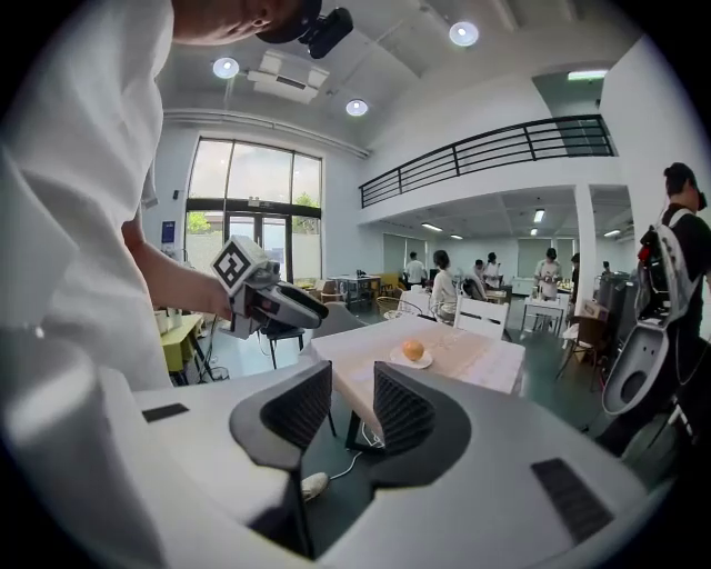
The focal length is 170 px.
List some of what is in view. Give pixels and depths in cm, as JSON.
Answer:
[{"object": "food", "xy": [413, 351], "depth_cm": 53.0}]

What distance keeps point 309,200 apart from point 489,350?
17.113ft

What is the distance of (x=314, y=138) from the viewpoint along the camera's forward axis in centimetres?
385.0

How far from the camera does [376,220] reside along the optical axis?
188.90 inches

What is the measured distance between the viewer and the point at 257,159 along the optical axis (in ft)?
11.689

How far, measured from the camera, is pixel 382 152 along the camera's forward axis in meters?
4.326

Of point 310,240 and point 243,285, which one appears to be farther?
point 310,240

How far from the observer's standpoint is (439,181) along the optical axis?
3.113 metres

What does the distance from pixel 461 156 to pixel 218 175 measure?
5.645 m

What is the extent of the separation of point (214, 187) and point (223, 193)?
0.298 m

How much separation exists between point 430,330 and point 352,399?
0.574m

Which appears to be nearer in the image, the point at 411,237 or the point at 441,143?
the point at 441,143

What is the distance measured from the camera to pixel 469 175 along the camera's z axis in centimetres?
258.8

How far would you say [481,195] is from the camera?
2.478 metres

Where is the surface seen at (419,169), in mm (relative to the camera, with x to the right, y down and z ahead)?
(1589, -2757, 3541)

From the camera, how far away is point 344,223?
5.112m

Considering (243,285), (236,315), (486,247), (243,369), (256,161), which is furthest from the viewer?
(486,247)

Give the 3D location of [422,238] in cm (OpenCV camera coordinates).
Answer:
(277.5, -176.1, 648.0)
